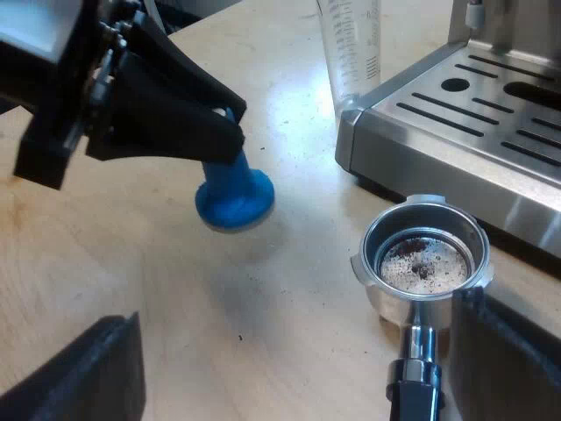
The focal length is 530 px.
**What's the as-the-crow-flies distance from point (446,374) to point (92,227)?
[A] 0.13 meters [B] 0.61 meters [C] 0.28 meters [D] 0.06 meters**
C

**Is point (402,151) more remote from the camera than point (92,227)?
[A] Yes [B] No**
B

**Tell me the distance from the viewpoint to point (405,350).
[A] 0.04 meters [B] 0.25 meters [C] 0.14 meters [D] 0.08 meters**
B

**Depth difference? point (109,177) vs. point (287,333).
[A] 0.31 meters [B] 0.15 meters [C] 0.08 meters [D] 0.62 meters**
B

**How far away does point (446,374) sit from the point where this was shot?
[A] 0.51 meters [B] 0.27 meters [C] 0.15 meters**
B

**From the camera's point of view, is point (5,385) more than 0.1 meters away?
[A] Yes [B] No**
A

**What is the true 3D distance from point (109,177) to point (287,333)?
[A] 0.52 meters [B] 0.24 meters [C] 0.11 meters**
B

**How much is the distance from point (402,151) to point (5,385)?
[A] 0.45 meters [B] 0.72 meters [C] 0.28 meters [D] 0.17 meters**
C

